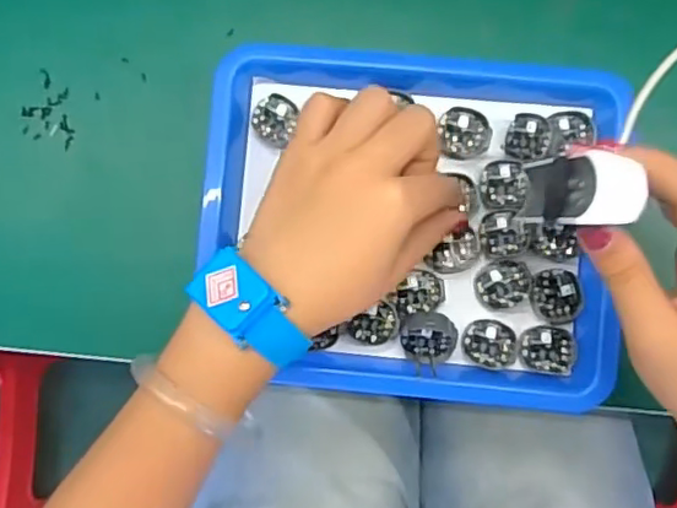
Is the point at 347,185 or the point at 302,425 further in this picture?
the point at 302,425

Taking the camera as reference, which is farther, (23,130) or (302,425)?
(302,425)

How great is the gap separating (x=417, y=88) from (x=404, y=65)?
1.5 cm

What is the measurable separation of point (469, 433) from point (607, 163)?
0.995 ft

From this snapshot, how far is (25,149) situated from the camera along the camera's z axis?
1.306ft

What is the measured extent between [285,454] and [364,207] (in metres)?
0.259

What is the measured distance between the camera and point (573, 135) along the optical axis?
1.212ft

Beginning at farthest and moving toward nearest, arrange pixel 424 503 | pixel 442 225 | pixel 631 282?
pixel 424 503, pixel 442 225, pixel 631 282

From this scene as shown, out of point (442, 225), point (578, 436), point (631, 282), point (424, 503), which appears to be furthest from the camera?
point (424, 503)

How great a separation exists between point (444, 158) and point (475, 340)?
0.098 m

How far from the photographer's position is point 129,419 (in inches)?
12.37

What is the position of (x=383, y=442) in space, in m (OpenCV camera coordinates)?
(0.033, 0.140, 0.523)

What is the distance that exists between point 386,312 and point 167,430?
129 millimetres

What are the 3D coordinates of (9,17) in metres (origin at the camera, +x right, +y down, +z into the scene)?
(-0.185, -0.132, 0.395)

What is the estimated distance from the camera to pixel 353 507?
50.2cm

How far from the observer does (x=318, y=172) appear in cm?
31.0

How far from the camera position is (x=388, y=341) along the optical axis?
0.371 meters

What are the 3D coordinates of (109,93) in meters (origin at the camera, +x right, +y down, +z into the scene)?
(-0.129, -0.090, 0.397)

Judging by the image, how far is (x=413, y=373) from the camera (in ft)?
1.183

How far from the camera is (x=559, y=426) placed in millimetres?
482

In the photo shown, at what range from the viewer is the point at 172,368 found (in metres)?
0.310

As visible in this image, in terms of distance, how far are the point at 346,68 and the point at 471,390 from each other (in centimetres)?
18.4

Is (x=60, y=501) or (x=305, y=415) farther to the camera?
(x=305, y=415)
